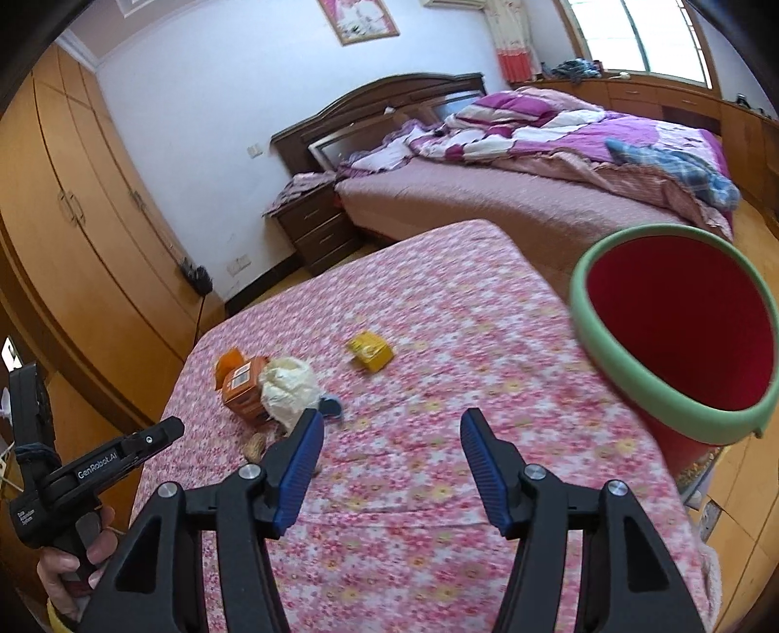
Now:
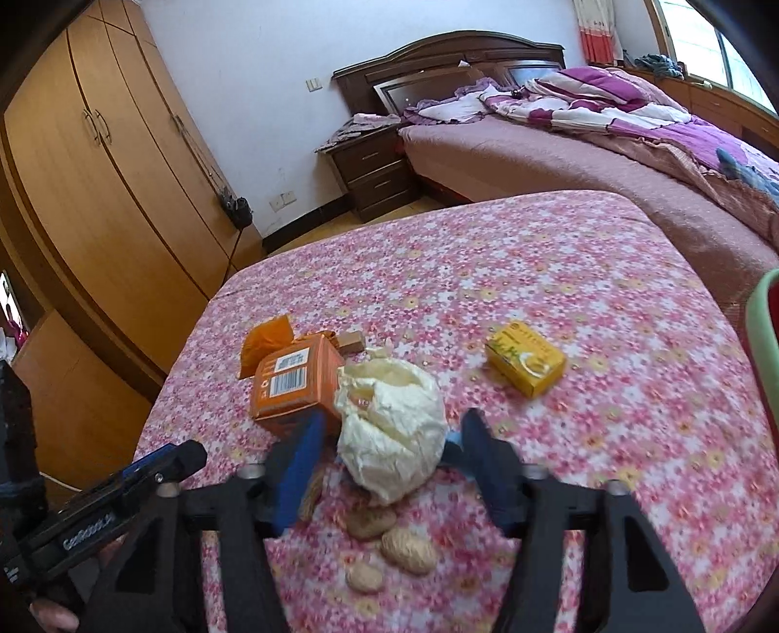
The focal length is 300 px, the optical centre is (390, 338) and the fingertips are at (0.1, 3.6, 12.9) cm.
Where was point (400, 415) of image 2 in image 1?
[288, 380]
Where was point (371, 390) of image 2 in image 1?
[275, 371]
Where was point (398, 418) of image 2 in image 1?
[286, 381]
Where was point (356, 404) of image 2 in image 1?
[268, 378]
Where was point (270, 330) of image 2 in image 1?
[230, 358]
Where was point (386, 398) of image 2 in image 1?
[281, 373]
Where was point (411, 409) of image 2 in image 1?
[294, 377]
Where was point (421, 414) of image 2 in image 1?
[299, 380]
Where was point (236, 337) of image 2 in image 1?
[211, 376]
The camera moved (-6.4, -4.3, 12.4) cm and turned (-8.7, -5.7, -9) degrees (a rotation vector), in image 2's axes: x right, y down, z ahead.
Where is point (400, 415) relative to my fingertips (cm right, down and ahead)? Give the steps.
In image 1: (288, 380)
Lens distortion: small
Without the rotation = (288, 380) rotated by (8.7, 5.7, 9) degrees = (319, 320)
Parallax in y = 320 − 415 = -95 px
Pixels from centre = 320 − 338 = -18 px
Depth = (focal length × move down − pixels from centre × move ahead) / parallax = (300 × (-4.3) − (-18) × 12.4) / (-95) = (-1290 − (-223.2)) / (-95) = -1066.8 / (-95) = 11.2 cm
Right of the camera = (x − centre x) × depth / focal length = (400 − 390) × 11.2 / 300 = 0.4 cm
Down from the camera = (y − centre y) × depth / focal length = (415 − 338) × 11.2 / 300 = 2.9 cm
Offset = (right, down, depth) − fingertips = (0.4, 2.9, 11.2) − (0.1, 3.6, 12.9) = (0.3, -0.7, -1.7) cm
Would the fingertips close on that exact spot? maybe
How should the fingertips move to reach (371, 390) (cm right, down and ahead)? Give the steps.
In image 1: (275, 371)
Lens distortion: small
Without the rotation = (275, 371) rotated by (8.7, 5.7, 9) degrees = (308, 310)
Parallax in y = 310 − 390 = -80 px
Pixels from centre = 310 − 338 = -28 px
Depth = (focal length × move down − pixels from centre × move ahead) / parallax = (300 × (-4.3) − (-28) × 12.4) / (-80) = (-1290 − (-347.2)) / (-80) = -942.8 / (-80) = 11.8 cm
Right of the camera = (x − centre x) × depth / focal length = (371 − 390) × 11.8 / 300 = -0.7 cm
Down from the camera = (y − centre y) × depth / focal length = (390 − 338) × 11.8 / 300 = 2.0 cm
Offset = (right, down, depth) − fingertips = (-0.7, 2.0, 11.8) − (0.1, 3.6, 12.9) = (-0.8, -1.6, -1.1) cm
Would the fingertips close on that exact spot? no
